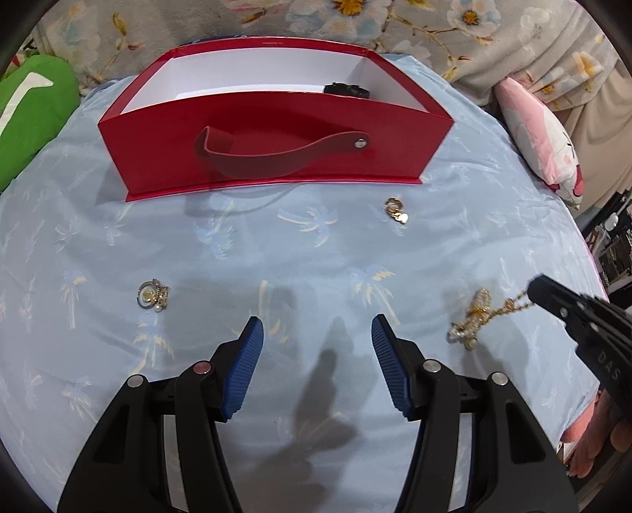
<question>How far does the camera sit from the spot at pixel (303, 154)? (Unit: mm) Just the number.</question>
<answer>167</answer>
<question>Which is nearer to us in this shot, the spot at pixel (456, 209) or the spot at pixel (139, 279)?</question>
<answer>spot at pixel (139, 279)</answer>
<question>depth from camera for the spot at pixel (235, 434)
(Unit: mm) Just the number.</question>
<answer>115</answer>
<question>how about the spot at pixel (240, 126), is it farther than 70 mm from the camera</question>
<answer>yes</answer>
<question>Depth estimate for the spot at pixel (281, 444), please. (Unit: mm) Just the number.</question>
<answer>117</answer>
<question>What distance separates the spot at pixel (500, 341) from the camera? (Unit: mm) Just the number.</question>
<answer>176</answer>
